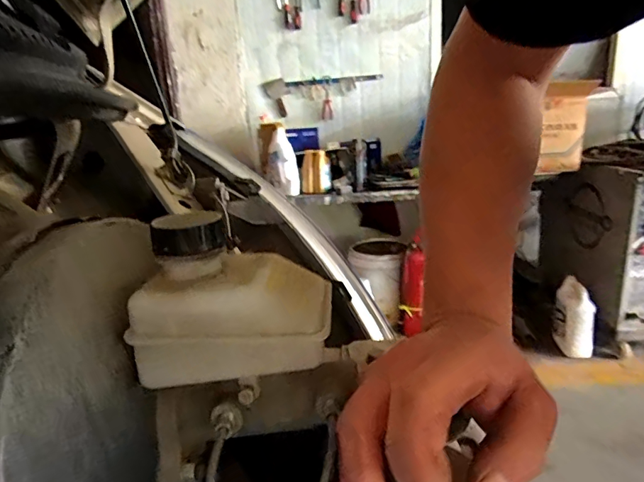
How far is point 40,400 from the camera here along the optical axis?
0.631ft

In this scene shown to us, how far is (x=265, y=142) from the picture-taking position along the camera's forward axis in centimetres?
213.8

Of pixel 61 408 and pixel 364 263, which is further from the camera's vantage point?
pixel 364 263

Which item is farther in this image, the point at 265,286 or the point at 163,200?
the point at 163,200

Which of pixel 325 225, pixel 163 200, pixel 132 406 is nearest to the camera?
pixel 132 406

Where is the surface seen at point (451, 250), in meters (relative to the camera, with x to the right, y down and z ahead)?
(0.095, 0.007, 0.330)

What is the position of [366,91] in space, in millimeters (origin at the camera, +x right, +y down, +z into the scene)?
(216, -728, 2206)

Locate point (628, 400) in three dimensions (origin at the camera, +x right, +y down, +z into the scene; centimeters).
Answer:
(105.7, 55.1, 155.8)

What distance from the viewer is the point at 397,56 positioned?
2.16 metres

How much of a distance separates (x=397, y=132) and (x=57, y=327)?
219.0 cm

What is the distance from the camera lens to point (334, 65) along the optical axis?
85.06 inches

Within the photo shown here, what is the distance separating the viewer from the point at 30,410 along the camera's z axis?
186 mm

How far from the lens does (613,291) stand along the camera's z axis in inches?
67.25

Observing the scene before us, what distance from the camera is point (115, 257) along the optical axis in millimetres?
283

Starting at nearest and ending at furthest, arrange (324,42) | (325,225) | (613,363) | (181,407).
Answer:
(181,407), (613,363), (324,42), (325,225)

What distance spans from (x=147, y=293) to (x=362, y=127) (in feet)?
6.89

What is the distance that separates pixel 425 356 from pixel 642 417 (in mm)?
1698

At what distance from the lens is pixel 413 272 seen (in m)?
1.97

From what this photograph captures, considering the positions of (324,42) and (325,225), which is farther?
(325,225)

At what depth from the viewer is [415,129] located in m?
2.28

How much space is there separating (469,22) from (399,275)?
172.6cm

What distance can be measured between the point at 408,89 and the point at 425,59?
0.16m

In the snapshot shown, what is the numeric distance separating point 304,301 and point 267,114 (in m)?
2.10
